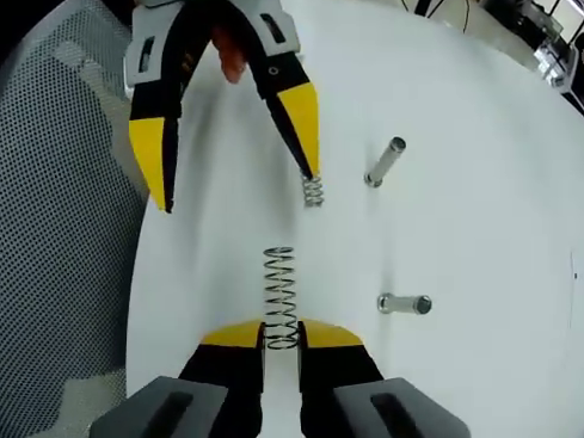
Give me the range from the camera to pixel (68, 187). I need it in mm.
roughly 148 millimeters
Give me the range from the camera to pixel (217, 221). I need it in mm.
roughly 198 millimeters
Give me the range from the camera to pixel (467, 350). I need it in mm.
roughly 170 millimeters
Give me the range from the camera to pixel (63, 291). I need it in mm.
roughly 139 millimeters
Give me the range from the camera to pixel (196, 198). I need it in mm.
roughly 203 millimeters
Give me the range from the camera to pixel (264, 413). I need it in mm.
roughly 152 millimeters
